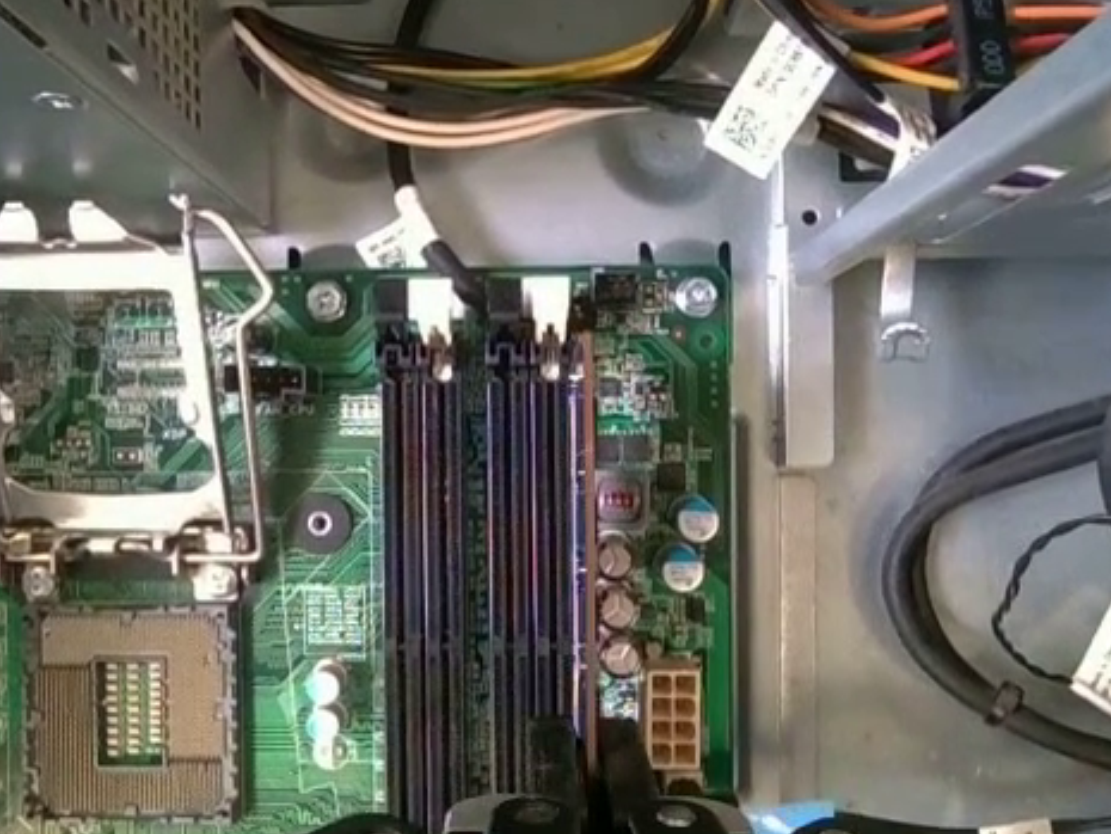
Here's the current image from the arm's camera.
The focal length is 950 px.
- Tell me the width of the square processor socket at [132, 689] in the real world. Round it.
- 4 cm
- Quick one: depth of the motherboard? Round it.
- 19 cm
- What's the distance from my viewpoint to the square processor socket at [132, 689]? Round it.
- 19 cm
